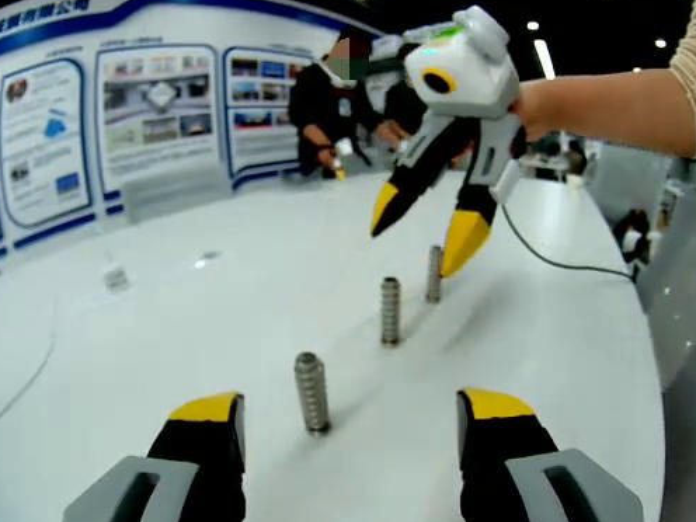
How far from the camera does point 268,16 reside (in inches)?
74.48

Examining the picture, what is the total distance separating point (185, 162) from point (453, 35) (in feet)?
7.053

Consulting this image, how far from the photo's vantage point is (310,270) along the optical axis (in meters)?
0.388

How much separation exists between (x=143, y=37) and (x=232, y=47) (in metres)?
0.748

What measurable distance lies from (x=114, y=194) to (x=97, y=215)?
0.602 ft

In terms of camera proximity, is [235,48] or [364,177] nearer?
[364,177]

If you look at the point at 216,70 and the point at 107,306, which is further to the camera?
the point at 216,70

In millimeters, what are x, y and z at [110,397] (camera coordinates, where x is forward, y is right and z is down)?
(163, -190, 111)

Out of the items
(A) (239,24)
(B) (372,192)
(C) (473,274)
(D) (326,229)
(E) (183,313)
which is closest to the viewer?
(E) (183,313)

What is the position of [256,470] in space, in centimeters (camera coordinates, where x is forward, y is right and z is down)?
(13.1, -5.1, 11.7)

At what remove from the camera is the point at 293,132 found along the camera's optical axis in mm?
2455

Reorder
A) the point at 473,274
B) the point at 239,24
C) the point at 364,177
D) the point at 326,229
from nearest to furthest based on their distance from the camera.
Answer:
the point at 473,274 < the point at 326,229 < the point at 364,177 < the point at 239,24

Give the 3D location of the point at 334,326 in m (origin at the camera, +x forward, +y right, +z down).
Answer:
(0.268, -0.012, 0.060)

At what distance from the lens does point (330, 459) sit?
5.52 inches

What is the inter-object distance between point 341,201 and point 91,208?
174.0 centimetres

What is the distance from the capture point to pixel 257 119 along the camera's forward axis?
2171 millimetres

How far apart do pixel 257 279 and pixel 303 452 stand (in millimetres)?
255

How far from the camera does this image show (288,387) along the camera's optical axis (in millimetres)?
196

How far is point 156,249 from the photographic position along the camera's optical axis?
515 millimetres

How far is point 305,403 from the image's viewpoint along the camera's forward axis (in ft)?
0.509

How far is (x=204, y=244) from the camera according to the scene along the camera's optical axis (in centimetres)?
52.4

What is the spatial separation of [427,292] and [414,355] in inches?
3.54
